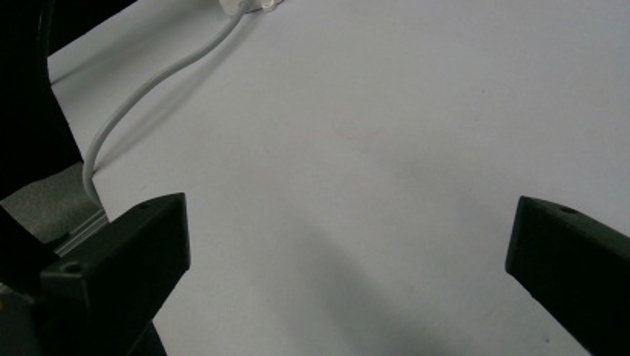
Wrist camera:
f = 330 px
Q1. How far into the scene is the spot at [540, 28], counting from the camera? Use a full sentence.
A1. The camera is separated from the spot at [540, 28] by 203 millimeters.

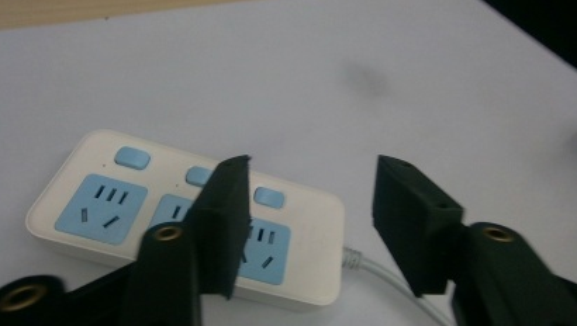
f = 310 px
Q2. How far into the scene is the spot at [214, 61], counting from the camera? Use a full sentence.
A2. The camera is separated from the spot at [214, 61] by 284 millimeters.

